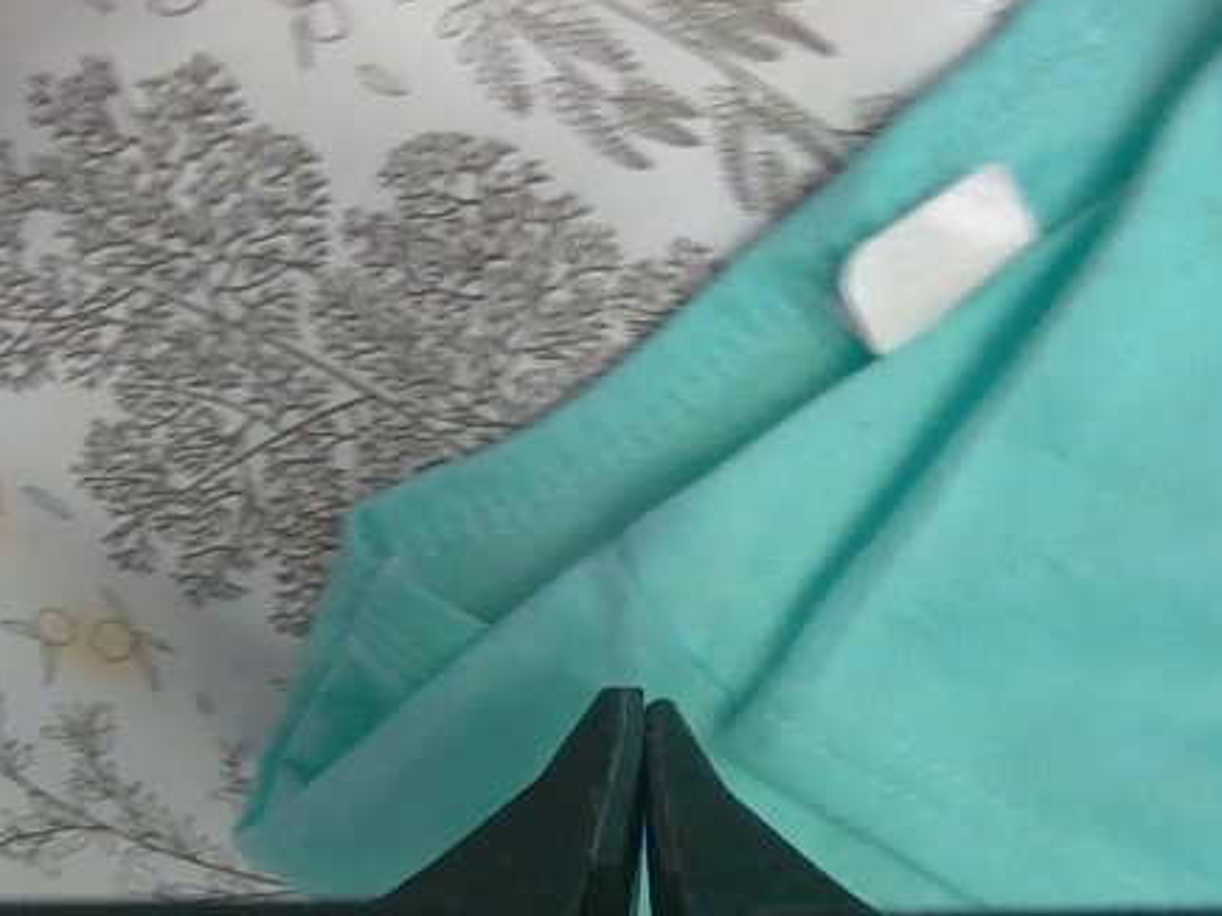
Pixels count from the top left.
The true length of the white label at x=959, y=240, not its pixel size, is 2.7cm.
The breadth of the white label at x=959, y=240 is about 1.3cm.
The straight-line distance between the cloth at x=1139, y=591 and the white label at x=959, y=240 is 5.8cm.
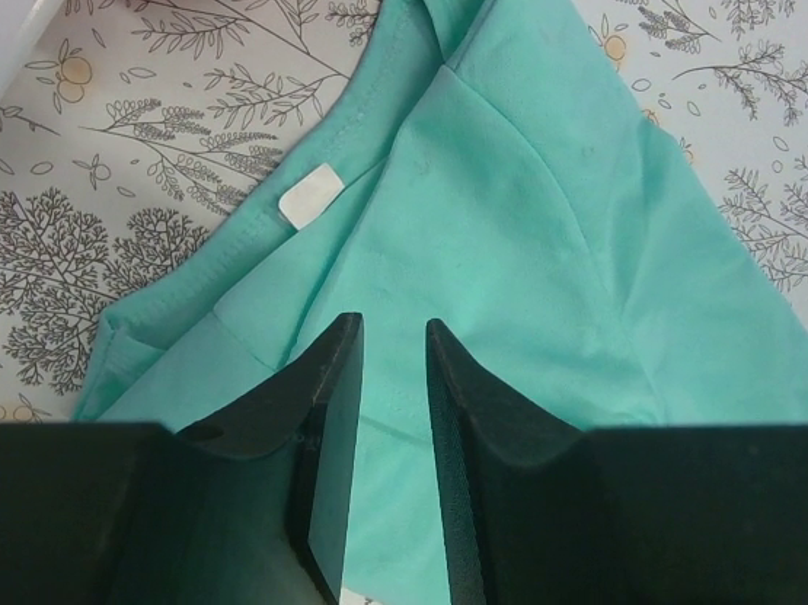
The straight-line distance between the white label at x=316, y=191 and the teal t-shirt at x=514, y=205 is 8.7cm.
